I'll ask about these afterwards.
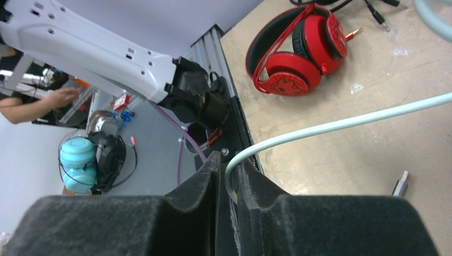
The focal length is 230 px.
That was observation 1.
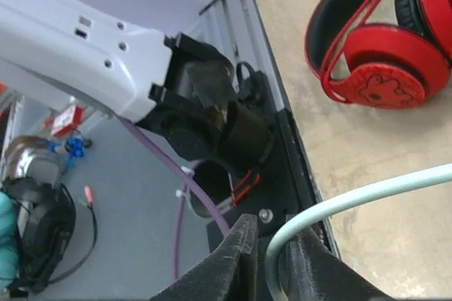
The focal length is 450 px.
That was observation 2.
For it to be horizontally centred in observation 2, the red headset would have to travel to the left.
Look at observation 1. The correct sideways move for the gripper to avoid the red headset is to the left.
